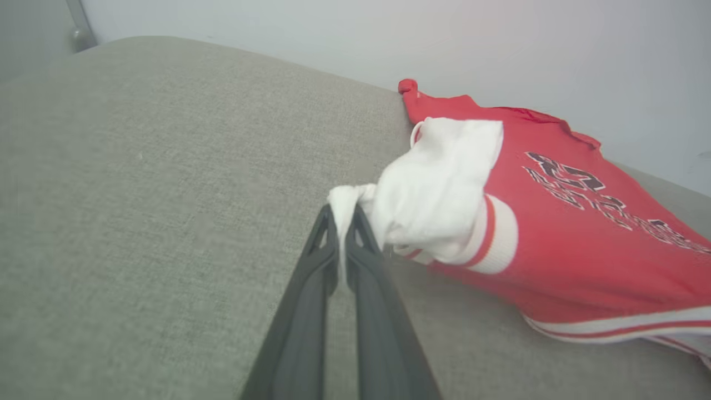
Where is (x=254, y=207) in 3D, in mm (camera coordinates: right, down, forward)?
(-67, 11, 183)

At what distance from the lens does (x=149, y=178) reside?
0.182 m

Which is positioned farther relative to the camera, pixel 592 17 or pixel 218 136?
pixel 592 17

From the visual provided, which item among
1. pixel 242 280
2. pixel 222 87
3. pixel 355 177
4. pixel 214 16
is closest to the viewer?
pixel 242 280

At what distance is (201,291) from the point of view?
0.141 meters

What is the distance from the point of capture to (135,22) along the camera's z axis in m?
0.543

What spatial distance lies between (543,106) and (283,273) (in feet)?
2.040

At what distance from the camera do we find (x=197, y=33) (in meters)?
0.542

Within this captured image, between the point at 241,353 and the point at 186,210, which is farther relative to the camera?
the point at 186,210

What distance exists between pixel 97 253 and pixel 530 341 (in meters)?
0.255

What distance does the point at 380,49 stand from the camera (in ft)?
1.698

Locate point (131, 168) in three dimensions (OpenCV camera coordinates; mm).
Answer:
(-154, -16, 184)

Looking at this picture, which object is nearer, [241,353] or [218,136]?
[241,353]

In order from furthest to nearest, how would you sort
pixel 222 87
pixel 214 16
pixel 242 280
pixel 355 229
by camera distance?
pixel 214 16, pixel 222 87, pixel 242 280, pixel 355 229

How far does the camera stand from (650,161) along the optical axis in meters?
0.589

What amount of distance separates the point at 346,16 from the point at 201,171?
433mm

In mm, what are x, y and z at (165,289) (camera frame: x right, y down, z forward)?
(-98, 51, 139)

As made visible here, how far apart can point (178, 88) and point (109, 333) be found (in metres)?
0.229

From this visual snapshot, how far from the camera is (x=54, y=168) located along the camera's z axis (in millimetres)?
172

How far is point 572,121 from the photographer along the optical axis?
556mm

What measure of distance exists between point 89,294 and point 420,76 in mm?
564

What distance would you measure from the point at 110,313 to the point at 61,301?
2.6cm

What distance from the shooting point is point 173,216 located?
166mm
